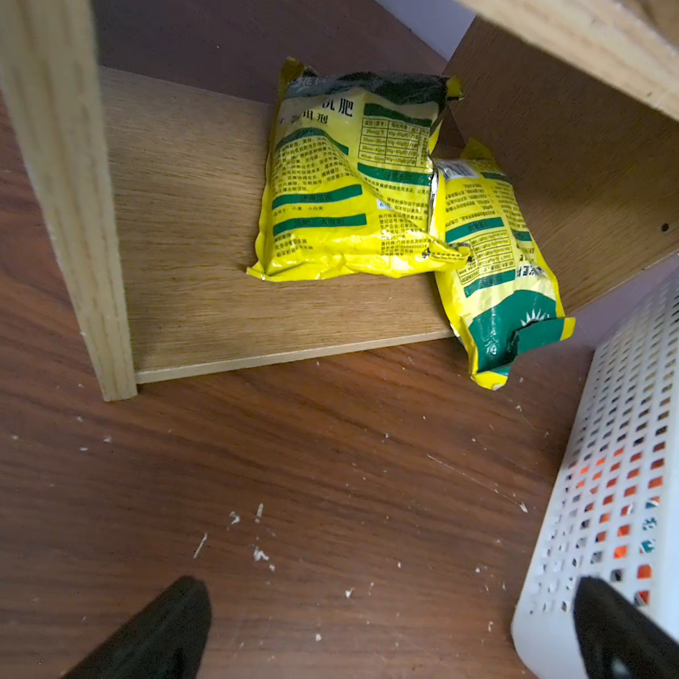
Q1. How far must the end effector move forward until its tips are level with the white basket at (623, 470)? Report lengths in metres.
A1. Around 0.087 metres.

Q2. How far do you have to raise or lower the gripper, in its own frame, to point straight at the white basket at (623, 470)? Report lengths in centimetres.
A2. Down: 4.9 centimetres.

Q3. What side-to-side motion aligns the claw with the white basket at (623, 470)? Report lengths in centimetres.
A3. Right: 12.3 centimetres.

